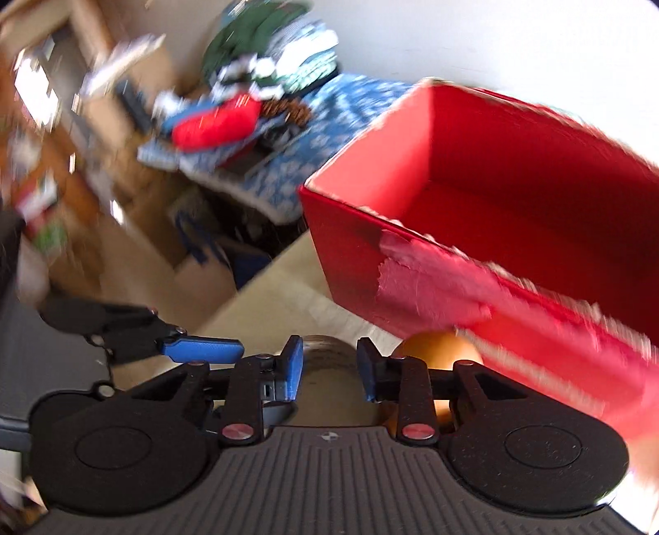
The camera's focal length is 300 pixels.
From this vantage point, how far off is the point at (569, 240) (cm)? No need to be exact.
24 cm
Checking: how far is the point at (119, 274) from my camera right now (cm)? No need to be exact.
150 cm
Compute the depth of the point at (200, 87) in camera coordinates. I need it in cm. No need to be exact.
86 cm
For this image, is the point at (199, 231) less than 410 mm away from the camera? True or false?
false
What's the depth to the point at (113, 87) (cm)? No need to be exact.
59 cm
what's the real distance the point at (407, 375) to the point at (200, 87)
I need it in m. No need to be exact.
1.13 m
